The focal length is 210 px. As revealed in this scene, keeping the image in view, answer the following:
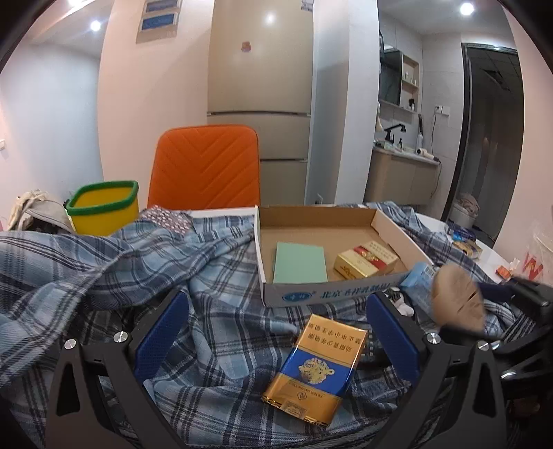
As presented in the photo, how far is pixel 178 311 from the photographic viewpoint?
0.094 metres

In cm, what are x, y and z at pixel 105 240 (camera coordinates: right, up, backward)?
(-19.7, -1.2, -18.9)

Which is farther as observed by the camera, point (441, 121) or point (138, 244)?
point (441, 121)

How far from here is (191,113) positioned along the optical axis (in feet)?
3.997

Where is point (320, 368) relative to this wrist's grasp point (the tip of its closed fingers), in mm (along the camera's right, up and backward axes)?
(34, -67, 0)

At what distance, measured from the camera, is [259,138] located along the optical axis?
3.151 ft

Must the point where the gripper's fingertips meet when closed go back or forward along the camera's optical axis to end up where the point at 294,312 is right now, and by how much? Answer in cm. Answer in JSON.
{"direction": "forward", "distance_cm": 9.0}

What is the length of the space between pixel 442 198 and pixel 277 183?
1619 mm

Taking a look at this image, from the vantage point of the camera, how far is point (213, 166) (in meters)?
0.594

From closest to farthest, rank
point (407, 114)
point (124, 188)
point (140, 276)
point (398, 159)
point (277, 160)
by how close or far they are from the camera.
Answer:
point (140, 276), point (124, 188), point (277, 160), point (398, 159), point (407, 114)

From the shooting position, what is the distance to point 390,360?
0.071 metres

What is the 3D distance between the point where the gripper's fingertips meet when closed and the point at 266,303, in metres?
0.100

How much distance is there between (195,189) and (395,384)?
0.656 metres

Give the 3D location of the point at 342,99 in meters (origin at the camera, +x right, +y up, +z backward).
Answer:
(0.404, 0.789, -1.059)

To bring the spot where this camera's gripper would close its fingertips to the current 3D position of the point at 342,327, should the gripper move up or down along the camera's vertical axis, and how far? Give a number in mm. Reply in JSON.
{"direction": "down", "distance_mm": 43}

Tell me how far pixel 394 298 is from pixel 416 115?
2.252 metres

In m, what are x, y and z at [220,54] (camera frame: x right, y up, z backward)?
(-0.254, 0.811, -0.704)

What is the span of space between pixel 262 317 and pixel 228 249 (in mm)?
151

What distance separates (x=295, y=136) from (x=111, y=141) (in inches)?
52.49

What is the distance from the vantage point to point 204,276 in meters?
0.265

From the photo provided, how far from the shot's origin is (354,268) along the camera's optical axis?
0.254m

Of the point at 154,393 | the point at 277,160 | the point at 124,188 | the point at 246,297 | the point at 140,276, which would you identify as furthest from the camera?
the point at 277,160

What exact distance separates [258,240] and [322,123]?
4.498ft

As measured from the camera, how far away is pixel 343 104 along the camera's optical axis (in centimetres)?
106.3

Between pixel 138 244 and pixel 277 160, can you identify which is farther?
pixel 277 160

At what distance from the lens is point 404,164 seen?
1.292 metres

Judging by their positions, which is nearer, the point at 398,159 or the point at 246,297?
the point at 246,297
